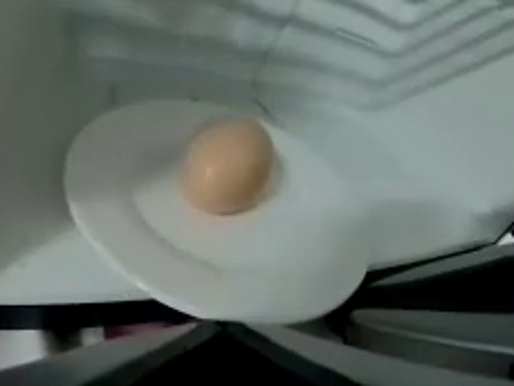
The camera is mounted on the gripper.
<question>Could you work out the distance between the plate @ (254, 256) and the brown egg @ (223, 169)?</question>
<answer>about 4.0 centimeters</answer>
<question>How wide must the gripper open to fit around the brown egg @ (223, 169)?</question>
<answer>about 4.0 centimeters</answer>
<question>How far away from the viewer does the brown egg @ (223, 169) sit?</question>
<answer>about 14.2 centimeters</answer>
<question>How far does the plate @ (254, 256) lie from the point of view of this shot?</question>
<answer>about 14.3 centimeters</answer>
